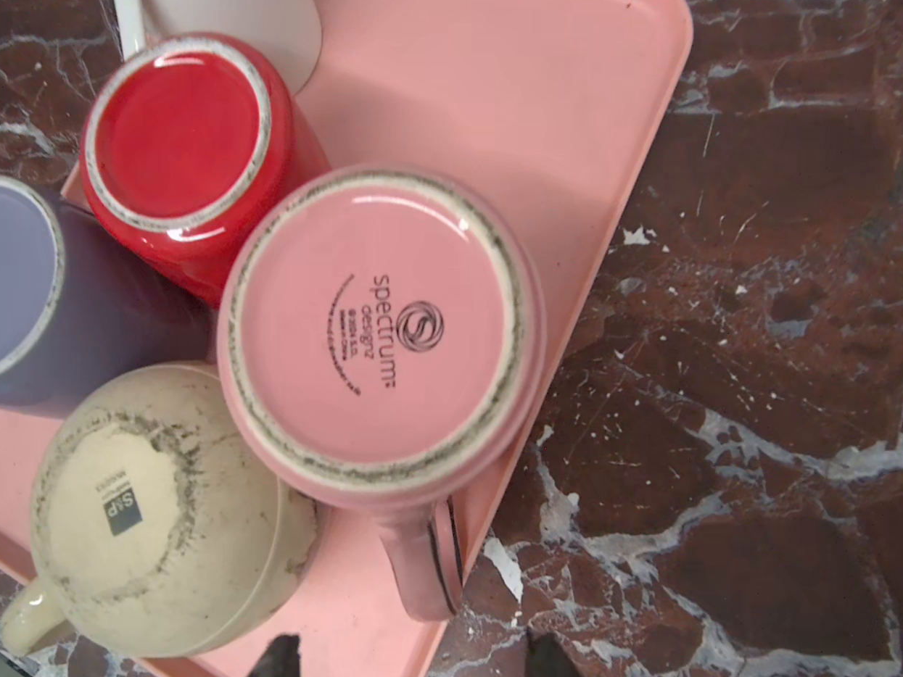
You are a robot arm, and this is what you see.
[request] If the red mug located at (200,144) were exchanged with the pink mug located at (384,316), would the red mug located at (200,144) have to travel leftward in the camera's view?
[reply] No.
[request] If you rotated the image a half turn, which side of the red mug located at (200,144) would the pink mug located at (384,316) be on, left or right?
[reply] Left.
